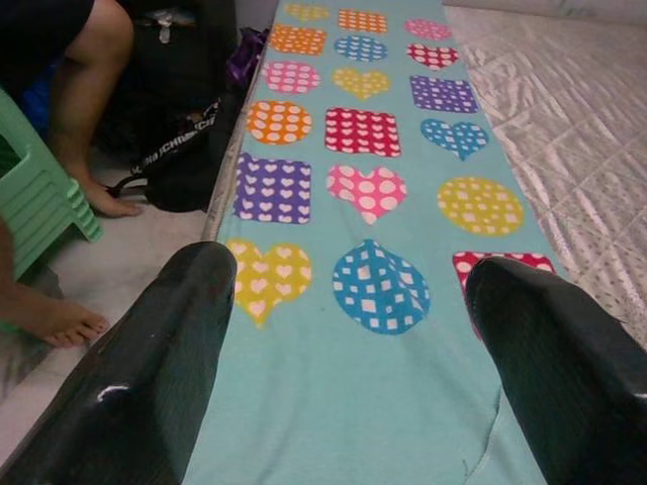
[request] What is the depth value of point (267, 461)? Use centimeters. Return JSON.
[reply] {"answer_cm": 36}
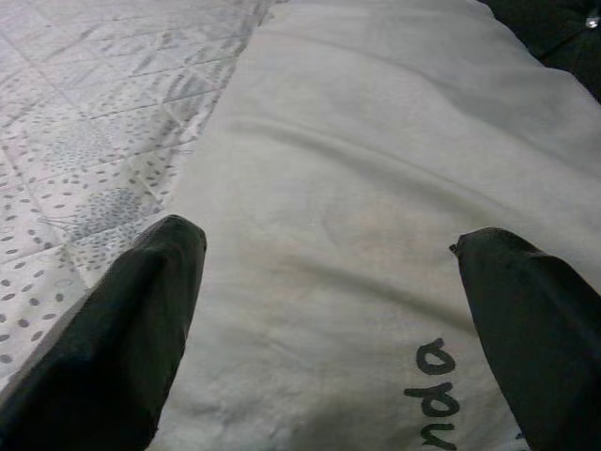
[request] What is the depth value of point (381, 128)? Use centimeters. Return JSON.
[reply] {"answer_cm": 21}
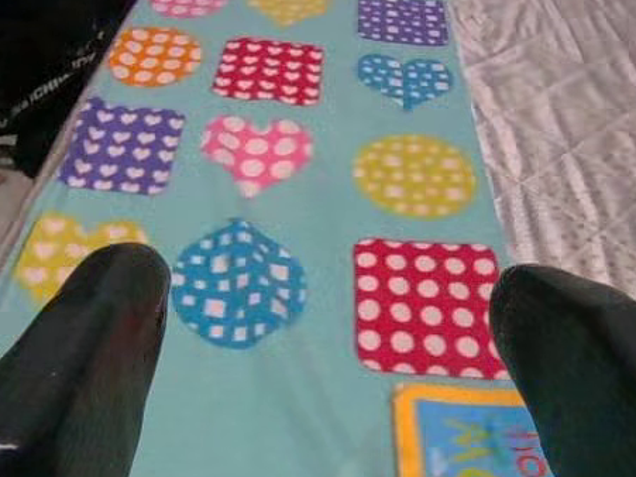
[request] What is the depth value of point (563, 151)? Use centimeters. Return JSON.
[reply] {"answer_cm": 68}
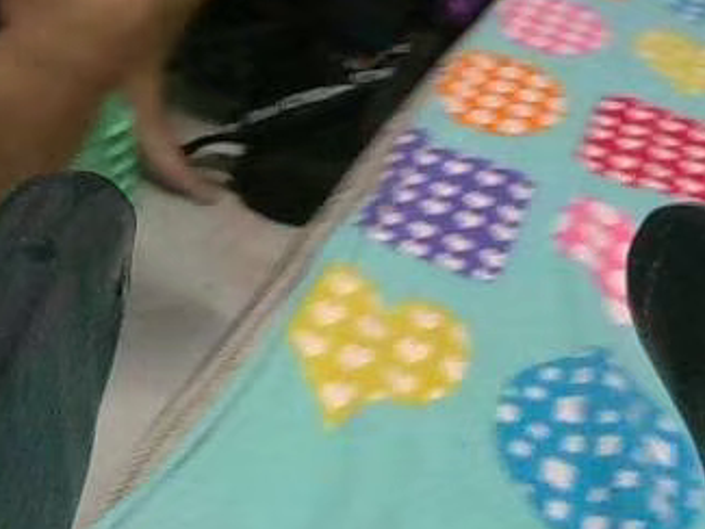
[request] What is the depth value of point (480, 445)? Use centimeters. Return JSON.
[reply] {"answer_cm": 52}
